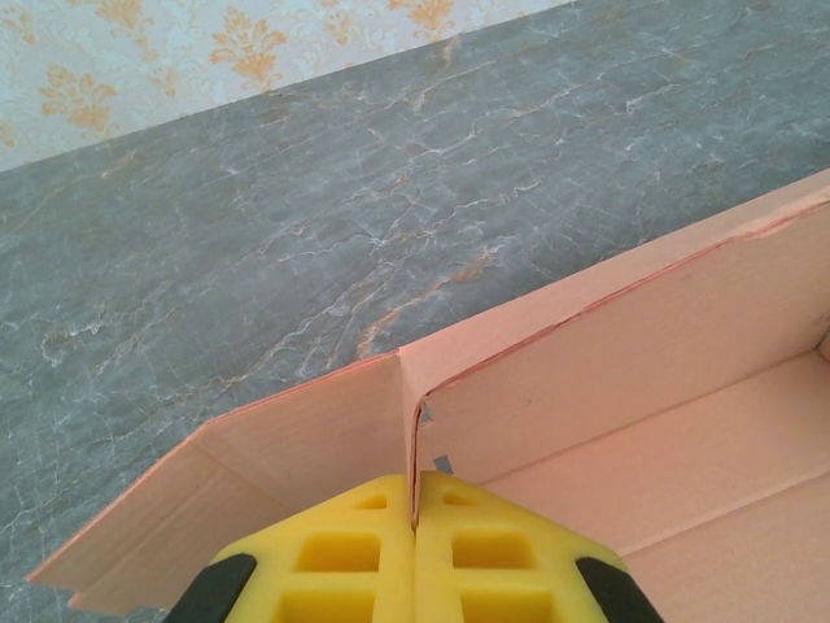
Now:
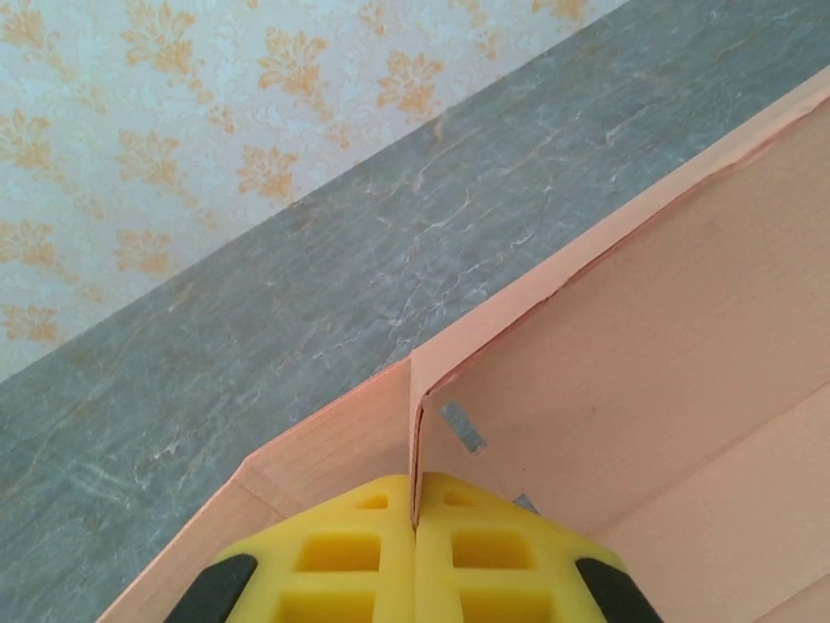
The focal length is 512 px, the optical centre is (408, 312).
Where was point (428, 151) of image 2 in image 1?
[433, 72]
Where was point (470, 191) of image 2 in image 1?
[475, 124]
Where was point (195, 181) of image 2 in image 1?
[161, 31]
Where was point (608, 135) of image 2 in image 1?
[629, 103]
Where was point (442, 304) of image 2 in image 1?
[434, 233]
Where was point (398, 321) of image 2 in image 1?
[382, 241]
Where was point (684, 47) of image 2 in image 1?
[715, 35]
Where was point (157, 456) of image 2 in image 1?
[74, 333]
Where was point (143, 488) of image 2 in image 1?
[52, 366]
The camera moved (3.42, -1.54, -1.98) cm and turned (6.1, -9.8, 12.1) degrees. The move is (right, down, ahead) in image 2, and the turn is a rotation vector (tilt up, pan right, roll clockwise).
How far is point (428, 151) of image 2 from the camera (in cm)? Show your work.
Same point in image 1: (433, 72)
Lens distortion: small
With the camera's turn undone = (433, 72) rotated by (-6.1, 9.8, -12.1) degrees = (474, 123)
Shift in x = 474 - 428 = 46 px
Pixels from centre = 474 - 408 = 66 px
Depth = (focal length * move right - pixels from centre * move ahead) / shift = (512 * 3.42 - 66 * (-1.98)) / 46 = (1751.04 - (-130.68)) / 46 = 1881.72 / 46 = 40.9 cm
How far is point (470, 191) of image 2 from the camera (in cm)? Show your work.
Same point in image 1: (475, 124)
Lens distortion: small
With the camera's turn undone = (475, 124) rotated by (-6.1, 9.8, -12.1) degrees = (527, 160)
Shift in x = 527 - 470 = 57 px
Pixels from centre = 527 - 408 = 119 px
Depth = (focal length * move right - pixels from centre * move ahead) / shift = (512 * 3.42 - 119 * (-1.98)) / 57 = (1751.04 - (-235.62)) / 57 = 1986.66 / 57 = 34.9 cm
